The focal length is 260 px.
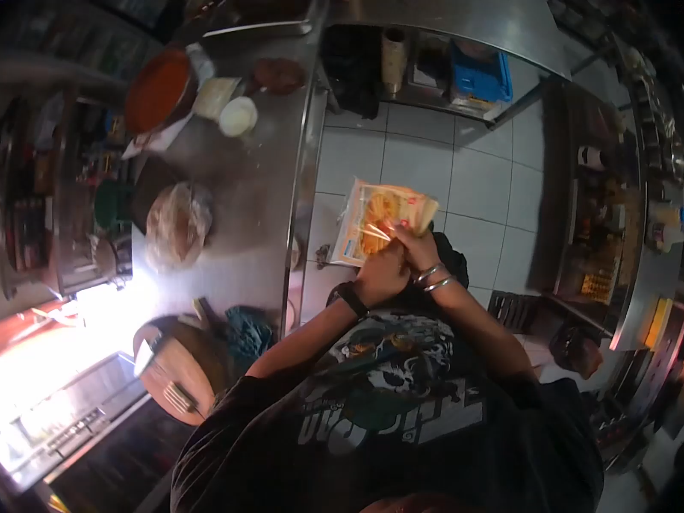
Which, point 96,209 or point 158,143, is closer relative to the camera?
point 158,143

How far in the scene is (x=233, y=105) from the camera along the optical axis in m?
0.518

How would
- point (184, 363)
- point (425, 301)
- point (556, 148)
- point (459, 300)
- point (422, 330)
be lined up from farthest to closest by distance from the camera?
1. point (556, 148)
2. point (184, 363)
3. point (425, 301)
4. point (459, 300)
5. point (422, 330)

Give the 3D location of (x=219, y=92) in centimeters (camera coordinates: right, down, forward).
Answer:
(-31.3, -42.7, 52.9)

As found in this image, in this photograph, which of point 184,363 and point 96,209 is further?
point 96,209

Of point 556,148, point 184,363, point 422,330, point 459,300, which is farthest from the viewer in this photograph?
point 556,148

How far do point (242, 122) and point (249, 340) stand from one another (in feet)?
1.824

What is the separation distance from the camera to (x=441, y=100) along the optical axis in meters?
1.097

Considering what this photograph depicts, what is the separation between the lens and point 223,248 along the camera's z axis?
64.0cm

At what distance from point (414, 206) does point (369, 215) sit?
120 millimetres

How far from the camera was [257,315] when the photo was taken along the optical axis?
0.641m

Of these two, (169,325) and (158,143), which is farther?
(169,325)

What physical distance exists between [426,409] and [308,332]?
0.809 ft

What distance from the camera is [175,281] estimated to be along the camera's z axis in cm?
68.4

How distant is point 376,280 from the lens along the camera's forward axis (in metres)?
0.439

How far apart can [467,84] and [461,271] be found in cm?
93.6

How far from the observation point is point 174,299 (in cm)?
69.4

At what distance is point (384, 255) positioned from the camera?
45.5 centimetres

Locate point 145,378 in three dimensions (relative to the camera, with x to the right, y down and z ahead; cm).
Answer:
(-69.9, 43.9, 67.2)

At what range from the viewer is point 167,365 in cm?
63.8

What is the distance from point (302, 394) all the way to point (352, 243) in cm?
39.9

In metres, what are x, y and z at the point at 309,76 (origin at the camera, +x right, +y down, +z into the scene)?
(-0.074, -0.442, 0.535)

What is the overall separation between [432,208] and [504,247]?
113.0cm
